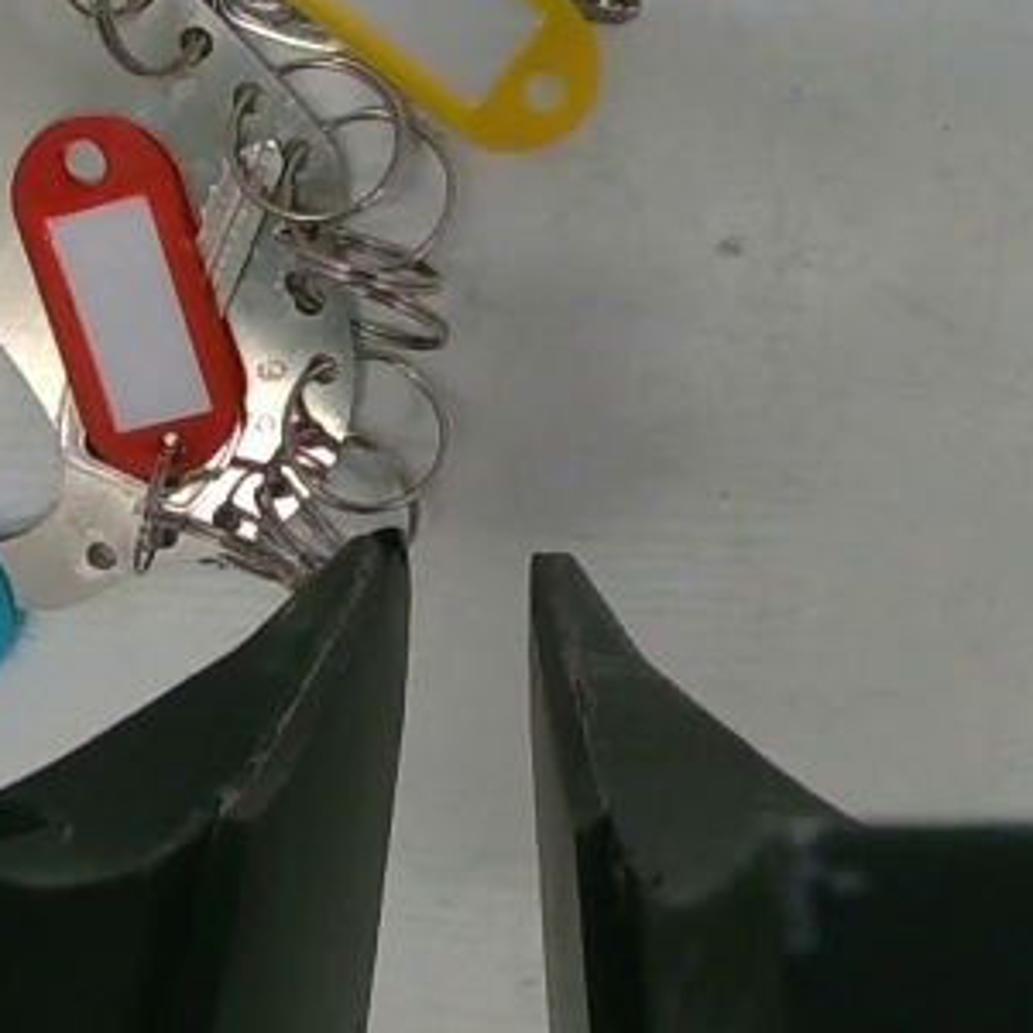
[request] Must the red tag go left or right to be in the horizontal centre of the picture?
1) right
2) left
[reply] 1
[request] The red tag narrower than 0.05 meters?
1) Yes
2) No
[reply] 1
